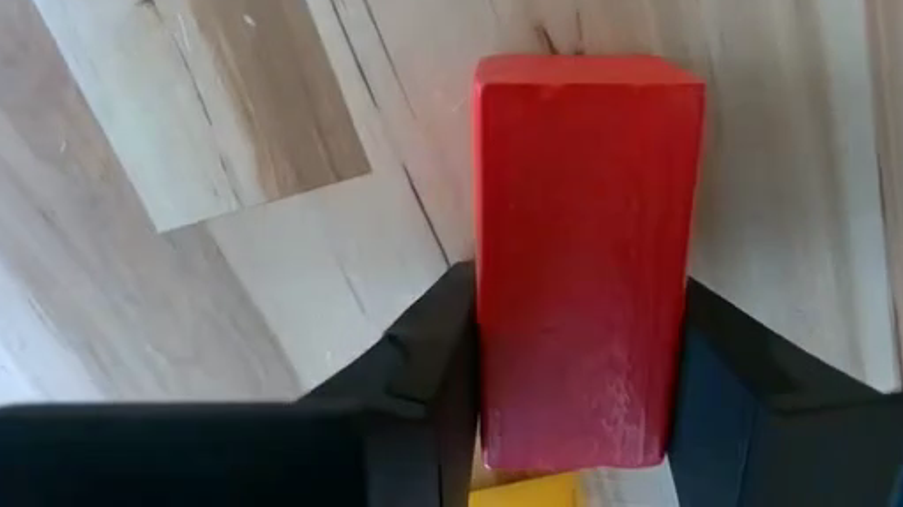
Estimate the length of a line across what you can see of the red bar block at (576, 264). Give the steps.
Actual size ≈ 2.8 cm
Opposite edges: (476, 264), (686, 264)
Size in the image = 686 − 476 = 210 px
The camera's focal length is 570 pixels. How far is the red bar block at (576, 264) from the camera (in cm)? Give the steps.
Distance from the camera = focal length × actual size / size in the image = 570 × 2.8 / 210 = 7.6 cm
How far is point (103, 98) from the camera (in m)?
0.099
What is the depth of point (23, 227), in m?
0.108
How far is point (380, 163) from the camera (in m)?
0.102
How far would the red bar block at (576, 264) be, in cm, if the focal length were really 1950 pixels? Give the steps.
Distance from the camera = focal length × actual size / size in the image = 1950 × 2.8 / 210 = 26.0 cm
